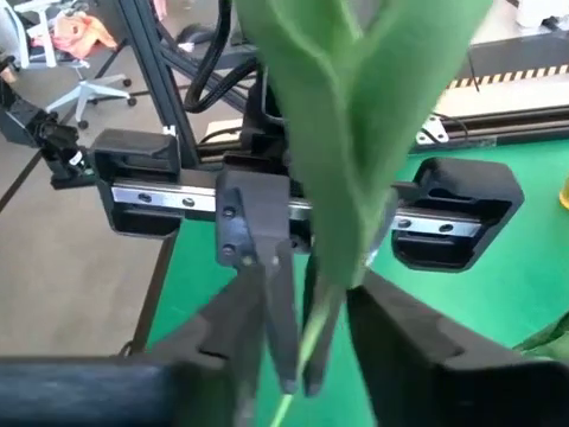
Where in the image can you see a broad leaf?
[355,132]

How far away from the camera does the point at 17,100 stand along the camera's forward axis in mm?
621

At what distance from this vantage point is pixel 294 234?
187 millimetres

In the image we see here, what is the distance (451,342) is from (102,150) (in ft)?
0.47

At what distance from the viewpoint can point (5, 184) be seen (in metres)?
2.40

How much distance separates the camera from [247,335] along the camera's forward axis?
81mm

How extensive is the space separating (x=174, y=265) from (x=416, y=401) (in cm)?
52.4

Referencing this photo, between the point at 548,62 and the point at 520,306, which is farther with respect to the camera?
the point at 548,62

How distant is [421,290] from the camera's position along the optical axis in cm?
47.6

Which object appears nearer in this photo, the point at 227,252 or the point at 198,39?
the point at 227,252

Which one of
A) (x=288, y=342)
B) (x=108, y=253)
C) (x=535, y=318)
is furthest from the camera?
(x=108, y=253)

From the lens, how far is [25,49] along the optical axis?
2502 millimetres

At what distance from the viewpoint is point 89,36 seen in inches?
100.91

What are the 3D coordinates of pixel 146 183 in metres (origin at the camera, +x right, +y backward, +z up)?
(-0.063, -0.173, 0.014)

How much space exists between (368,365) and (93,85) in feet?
11.29

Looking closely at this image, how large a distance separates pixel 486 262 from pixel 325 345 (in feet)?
1.44

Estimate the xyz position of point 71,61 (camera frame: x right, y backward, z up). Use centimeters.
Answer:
(-149.0, -262.1, 106.6)

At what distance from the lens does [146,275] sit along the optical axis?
169.7 centimetres
